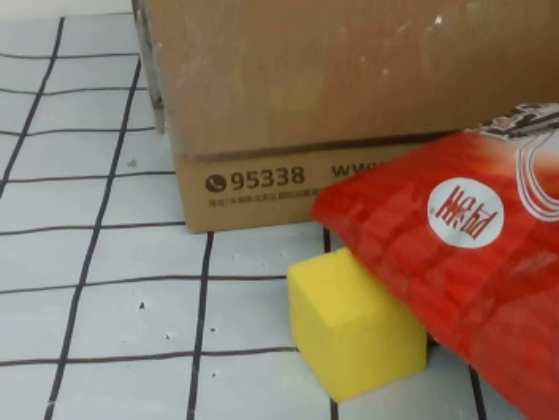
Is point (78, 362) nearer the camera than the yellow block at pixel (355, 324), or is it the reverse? That's the yellow block at pixel (355, 324).
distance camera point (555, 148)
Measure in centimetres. Maybe 26.9 centimetres.
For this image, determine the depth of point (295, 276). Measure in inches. Approximately 12.0 inches.
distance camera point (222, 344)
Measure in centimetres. It's roughly 33.1 centimetres from the lens.
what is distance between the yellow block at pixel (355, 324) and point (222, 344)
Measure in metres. approx 0.064 metres
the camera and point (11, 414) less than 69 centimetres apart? Yes
